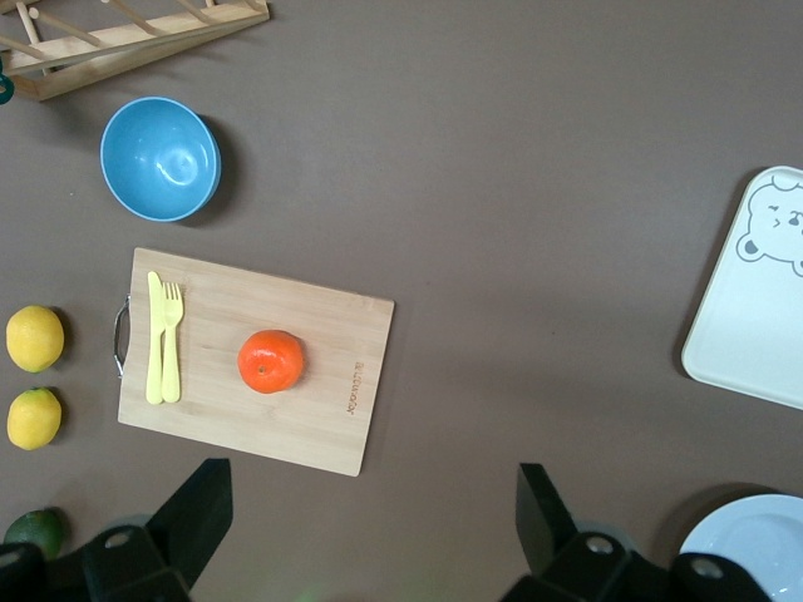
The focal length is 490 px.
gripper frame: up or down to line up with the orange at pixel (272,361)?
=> Down.
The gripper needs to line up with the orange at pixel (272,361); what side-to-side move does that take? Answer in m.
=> Left: 0.142 meters.
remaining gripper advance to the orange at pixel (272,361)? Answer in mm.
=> About 390 millimeters.
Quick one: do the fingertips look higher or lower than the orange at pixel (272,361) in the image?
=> Lower.
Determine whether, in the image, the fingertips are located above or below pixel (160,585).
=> Above.
